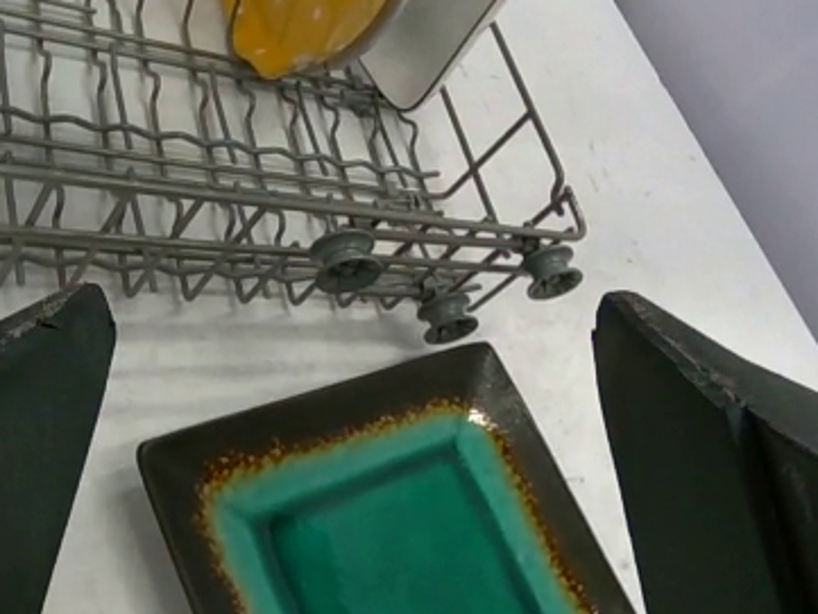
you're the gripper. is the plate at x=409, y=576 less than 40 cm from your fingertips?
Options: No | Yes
Yes
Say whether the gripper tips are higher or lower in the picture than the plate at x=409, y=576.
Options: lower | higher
higher
